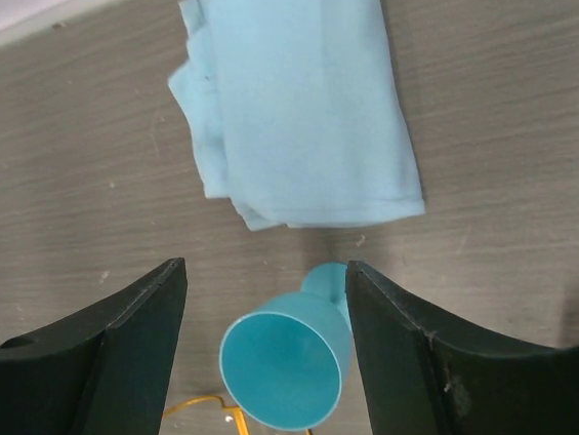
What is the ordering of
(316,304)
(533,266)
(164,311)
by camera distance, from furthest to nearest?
(533,266) > (316,304) > (164,311)

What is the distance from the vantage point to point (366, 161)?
0.345m

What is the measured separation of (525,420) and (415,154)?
34.4 centimetres

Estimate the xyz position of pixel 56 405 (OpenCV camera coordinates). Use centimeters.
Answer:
(-3.6, 2.9, 6.0)

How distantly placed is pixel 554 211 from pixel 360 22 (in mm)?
226

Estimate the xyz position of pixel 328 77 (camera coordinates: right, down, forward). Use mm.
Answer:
(32, -117, 339)

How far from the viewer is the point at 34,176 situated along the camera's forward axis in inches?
21.52

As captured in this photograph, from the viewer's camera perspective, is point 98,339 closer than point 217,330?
Yes

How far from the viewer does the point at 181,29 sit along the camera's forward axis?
17.47 inches

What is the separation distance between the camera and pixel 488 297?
14.56 inches

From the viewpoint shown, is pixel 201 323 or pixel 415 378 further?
pixel 201 323

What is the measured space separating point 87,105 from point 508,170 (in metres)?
0.481

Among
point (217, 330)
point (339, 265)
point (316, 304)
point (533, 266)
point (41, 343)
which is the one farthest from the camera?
point (217, 330)

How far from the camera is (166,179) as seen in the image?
47.2 centimetres

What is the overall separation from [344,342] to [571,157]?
0.242m

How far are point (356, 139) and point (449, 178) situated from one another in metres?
0.097

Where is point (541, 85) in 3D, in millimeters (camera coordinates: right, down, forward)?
(207, -108, 339)

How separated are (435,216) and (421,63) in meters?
0.139

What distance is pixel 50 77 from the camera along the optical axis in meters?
0.517

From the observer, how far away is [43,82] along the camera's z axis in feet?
1.713

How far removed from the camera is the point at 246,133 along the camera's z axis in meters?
0.372

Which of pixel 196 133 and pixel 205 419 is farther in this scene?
pixel 205 419

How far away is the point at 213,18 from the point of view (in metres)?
0.362
